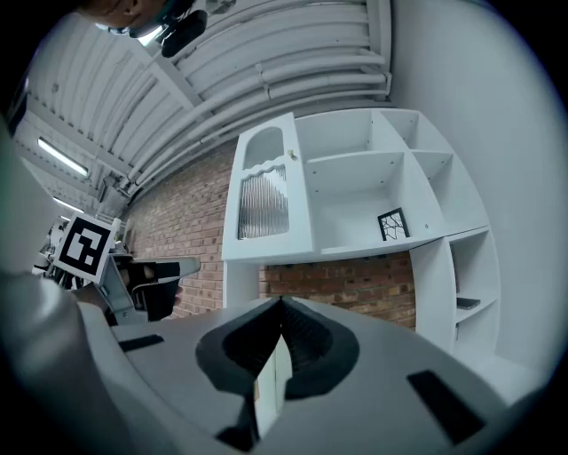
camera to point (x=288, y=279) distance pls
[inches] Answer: I'd say 24.7 inches.
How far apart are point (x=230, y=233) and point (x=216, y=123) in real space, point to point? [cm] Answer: 123.6 centimeters or so.
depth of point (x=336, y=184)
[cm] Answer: 54.9 centimeters.
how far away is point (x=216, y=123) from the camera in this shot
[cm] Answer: The depth is 98.5 centimeters.
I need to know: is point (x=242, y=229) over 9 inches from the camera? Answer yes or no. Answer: Yes
